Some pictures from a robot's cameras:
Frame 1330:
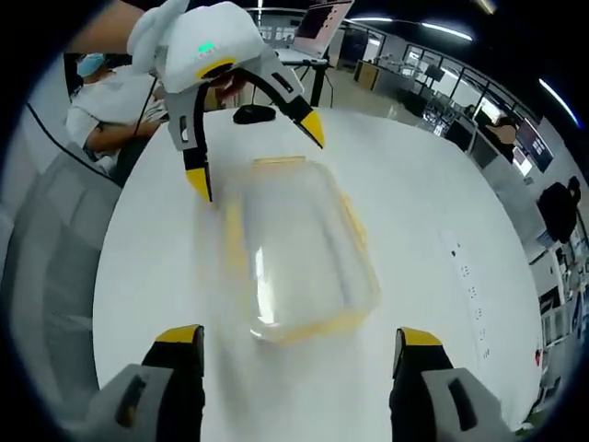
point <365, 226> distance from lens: 10 in
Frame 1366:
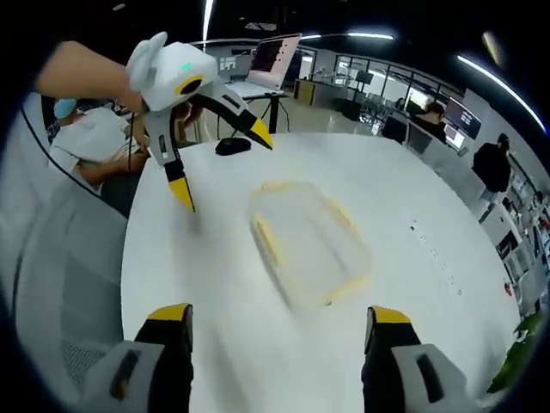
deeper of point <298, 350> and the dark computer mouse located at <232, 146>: the dark computer mouse located at <232, 146>
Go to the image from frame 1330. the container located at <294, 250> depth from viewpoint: 9 in
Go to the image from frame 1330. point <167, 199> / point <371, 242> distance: 12 in
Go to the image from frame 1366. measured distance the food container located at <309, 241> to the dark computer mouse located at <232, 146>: 13 in
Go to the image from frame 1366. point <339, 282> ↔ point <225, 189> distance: 11 in
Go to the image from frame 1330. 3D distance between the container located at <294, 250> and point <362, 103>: 134 in
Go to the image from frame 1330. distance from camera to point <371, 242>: 10 in
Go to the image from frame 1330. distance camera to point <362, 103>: 101 in
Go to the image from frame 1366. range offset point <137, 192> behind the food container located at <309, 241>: 2 in
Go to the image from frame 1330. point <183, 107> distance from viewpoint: 5 in
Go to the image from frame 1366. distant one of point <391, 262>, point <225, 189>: point <225, 189>
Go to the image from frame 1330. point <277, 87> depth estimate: 5 in
